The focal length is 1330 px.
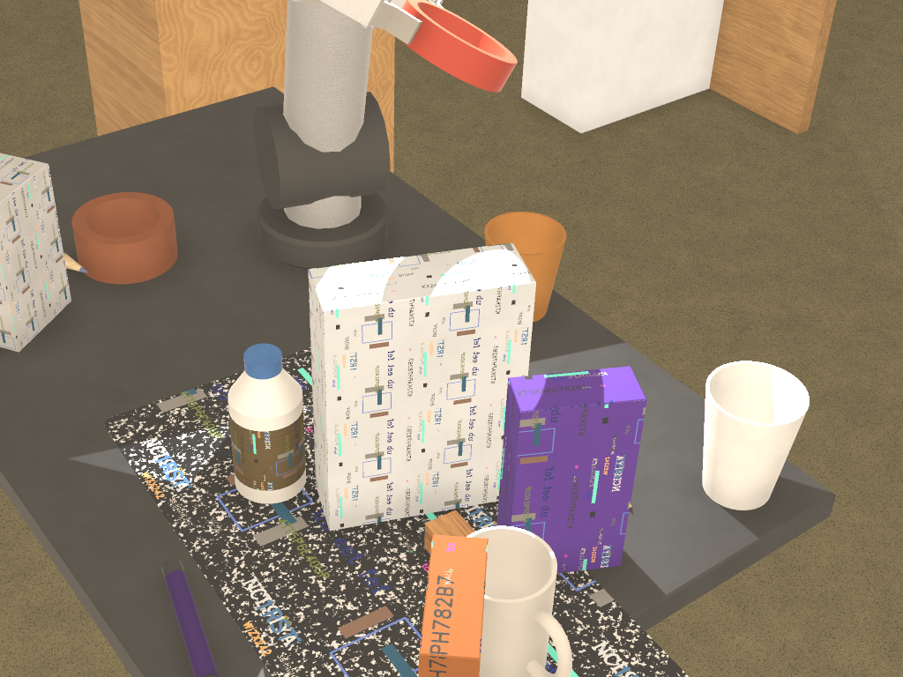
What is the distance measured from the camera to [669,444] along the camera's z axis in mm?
1184

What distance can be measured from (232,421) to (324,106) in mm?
360

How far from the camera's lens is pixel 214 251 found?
4.615 feet

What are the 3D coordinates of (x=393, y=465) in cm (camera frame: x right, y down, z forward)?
(-4.6, 10.2, 105.9)

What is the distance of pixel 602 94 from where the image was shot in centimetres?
291.9

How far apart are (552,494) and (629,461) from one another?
0.206 ft

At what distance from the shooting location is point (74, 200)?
1479mm

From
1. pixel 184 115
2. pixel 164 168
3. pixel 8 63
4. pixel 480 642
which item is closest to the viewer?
pixel 480 642

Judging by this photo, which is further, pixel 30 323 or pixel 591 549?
pixel 30 323

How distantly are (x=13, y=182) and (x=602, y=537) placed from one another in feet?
2.025

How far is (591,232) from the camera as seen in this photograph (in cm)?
262.0

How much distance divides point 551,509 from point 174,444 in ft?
1.165

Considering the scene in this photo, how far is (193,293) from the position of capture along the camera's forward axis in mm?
1345

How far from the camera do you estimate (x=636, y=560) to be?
1069 millimetres

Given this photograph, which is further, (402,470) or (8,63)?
(8,63)

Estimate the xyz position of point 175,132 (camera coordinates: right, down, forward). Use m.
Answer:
(-0.335, -0.250, 1.612)

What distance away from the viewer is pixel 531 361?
1.273m

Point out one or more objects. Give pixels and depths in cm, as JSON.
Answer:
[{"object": "box", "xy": [572, 462], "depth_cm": 98.2}]
